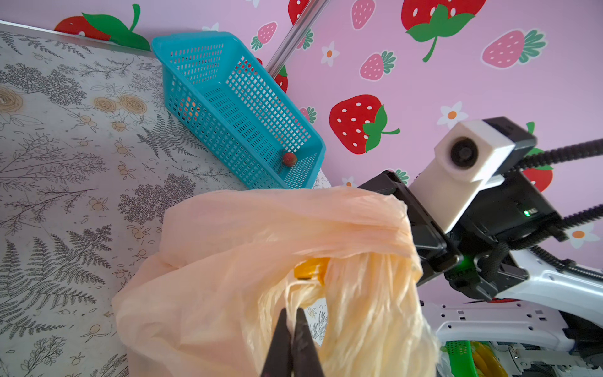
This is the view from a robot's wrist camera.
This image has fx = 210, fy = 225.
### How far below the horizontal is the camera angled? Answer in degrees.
35°

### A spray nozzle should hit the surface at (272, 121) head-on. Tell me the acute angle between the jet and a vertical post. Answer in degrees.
77°

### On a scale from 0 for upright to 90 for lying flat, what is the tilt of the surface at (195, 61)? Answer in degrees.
15°

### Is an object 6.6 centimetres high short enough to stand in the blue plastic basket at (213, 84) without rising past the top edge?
Yes

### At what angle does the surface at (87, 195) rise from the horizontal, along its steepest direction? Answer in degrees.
0°

